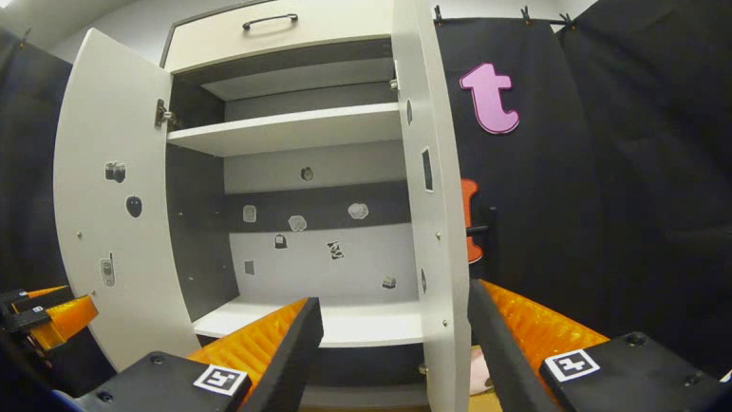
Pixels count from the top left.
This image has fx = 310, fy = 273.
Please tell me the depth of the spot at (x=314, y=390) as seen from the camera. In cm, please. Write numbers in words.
Sixty-eight centimetres
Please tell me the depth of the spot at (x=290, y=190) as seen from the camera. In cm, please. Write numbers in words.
Eighty-one centimetres
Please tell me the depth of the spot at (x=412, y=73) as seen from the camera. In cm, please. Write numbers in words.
Thirty centimetres
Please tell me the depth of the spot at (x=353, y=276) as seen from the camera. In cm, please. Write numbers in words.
Eighty-two centimetres
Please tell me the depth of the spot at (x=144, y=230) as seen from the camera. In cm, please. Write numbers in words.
Forty-three centimetres
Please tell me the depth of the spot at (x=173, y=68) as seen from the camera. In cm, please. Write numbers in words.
Forty-nine centimetres
